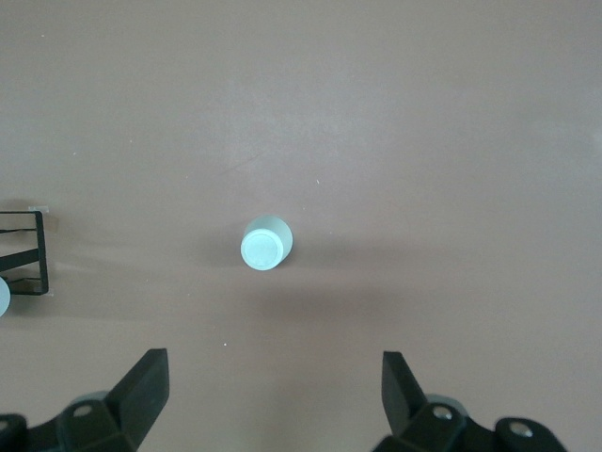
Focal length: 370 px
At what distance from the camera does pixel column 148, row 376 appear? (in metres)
0.13 m
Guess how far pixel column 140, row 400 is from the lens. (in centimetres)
12 cm
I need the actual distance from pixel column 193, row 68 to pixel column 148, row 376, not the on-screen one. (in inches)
20 in
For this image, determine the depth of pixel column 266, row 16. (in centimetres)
52 cm
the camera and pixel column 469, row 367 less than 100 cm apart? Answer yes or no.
Yes
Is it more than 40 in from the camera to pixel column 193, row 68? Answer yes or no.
No
